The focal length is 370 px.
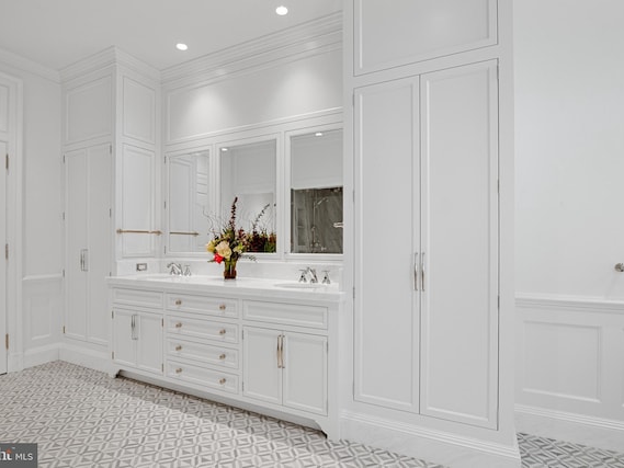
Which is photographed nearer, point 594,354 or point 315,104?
point 594,354

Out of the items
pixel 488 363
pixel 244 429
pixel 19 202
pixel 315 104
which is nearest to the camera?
pixel 488 363

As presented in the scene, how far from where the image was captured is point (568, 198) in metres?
2.32

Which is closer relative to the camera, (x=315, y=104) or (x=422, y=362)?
(x=422, y=362)

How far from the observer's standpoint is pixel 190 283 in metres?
2.84

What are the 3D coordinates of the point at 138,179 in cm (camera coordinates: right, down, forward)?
(-168, -53, 362)

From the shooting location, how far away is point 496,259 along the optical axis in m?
1.93

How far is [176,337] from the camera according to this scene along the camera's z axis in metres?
2.88

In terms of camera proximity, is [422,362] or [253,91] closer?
[422,362]

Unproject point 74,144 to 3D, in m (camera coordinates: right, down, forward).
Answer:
(-2.39, -0.90, 3.76)

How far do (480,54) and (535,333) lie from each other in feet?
5.57

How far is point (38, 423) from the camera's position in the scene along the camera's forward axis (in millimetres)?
2462

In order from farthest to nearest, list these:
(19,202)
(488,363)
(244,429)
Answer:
(19,202) → (244,429) → (488,363)

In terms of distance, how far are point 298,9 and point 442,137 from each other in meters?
1.55

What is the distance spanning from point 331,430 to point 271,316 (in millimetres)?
776

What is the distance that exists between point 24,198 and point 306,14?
310 cm

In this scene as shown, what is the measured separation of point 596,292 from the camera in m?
2.25

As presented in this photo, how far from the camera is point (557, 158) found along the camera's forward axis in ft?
7.68

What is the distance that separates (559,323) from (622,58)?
1.62m

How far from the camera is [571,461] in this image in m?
2.02

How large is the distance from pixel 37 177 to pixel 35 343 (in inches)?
64.4

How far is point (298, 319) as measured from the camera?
2.36 m

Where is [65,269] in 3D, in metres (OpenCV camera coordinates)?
(-2.53, 0.36, 3.83)
